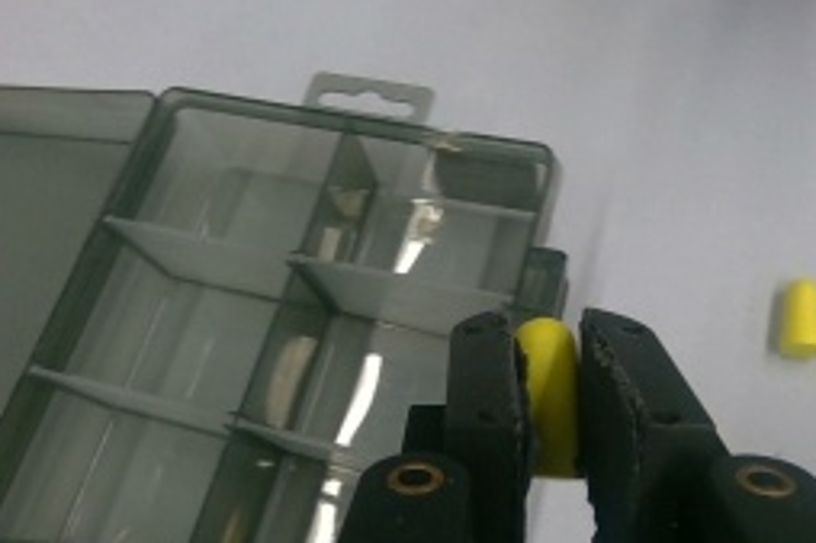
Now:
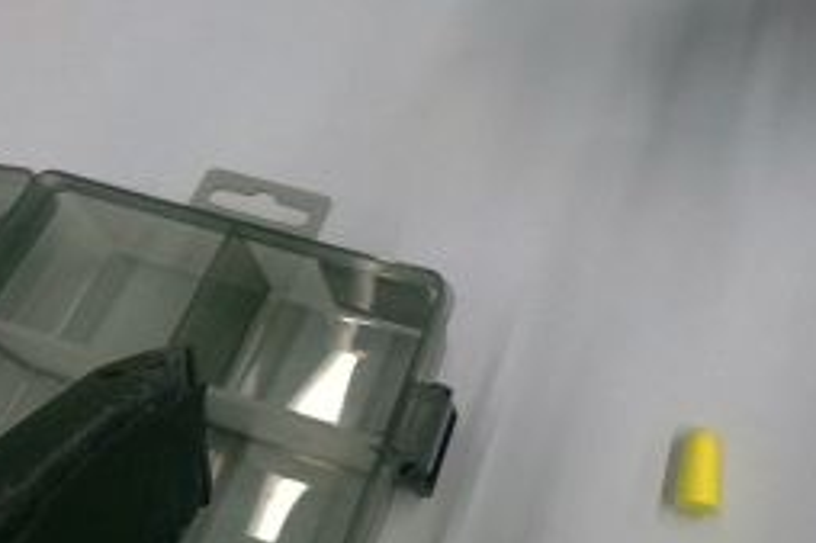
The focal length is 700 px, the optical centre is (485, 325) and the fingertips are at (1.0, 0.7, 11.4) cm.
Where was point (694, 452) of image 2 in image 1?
[797, 299]
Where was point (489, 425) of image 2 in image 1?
[598, 291]
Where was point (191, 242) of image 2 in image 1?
[299, 148]
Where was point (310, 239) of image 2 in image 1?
[421, 126]
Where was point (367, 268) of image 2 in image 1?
[478, 149]
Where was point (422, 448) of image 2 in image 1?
[547, 307]
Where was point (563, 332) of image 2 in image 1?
[659, 202]
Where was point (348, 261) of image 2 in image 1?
[459, 145]
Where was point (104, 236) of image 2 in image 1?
[219, 151]
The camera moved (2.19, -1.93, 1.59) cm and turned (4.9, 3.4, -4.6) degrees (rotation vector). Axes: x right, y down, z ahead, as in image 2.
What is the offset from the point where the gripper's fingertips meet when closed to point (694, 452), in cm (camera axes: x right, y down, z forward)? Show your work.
Same point in image 1: (797, 299)
Lens distortion: small
Without the rotation = (797, 299) rotated by (-4.9, -3.4, 4.6) degrees = (748, 382)
Disparity in y = 382 - 452 = -70 px
Pixels from centre = 382 - 325 = 57 px
Depth = (focal length · move down - pixels from centre · move ahead) / disparity = (700 · (-1.93) - 57 · 1.59) / (-70) = (-1351 - 90.63) / (-70) = -1441.63 / (-70) = 20.6 cm
Right of the camera = (x - centre x) · depth / focal length = (694 - 485) · 20.6 / 700 = 6.2 cm
Down from the camera = (y - centre y) · depth / focal length = (452 - 325) · 20.6 / 700 = 3.7 cm
From the fingertips = (right, down, depth) - fingertips = (6.2, 3.7, 20.6) - (1.0, 0.7, 11.4) = (5.2, 3.0, 9.2) cm
Is that point where the fingertips would close? no
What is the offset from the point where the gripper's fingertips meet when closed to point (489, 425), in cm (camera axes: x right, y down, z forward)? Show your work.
Same point in image 1: (598, 291)
Lens distortion: small
Without the rotation = (598, 291) rotated by (-4.9, -3.4, 4.6) degrees = (556, 358)
Disparity in x = 556 - 489 = 67 px
Pixels from centre = 556 - 485 = 71 px
Depth = (focal length · move right - pixels from centre · move ahead) / disparity = (700 · 2.19 - 71 · 1.59) / 67 = (1533 - 112.89) / 67 = 1420.11 / 67 = 21.2 cm
Right of the camera = (x - centre x) · depth / focal length = (489 - 485) · 21.2 / 700 = 0.1 cm
Down from the camera = (y - centre y) · depth / focal length = (425 - 325) · 21.2 / 700 = 3.0 cm
From the fingertips = (right, down, depth) - fingertips = (0.1, 3.0, 21.2) - (1.0, 0.7, 11.4) = (-0.9, 2.3, 9.8) cm
Is that point where the fingertips would close? no
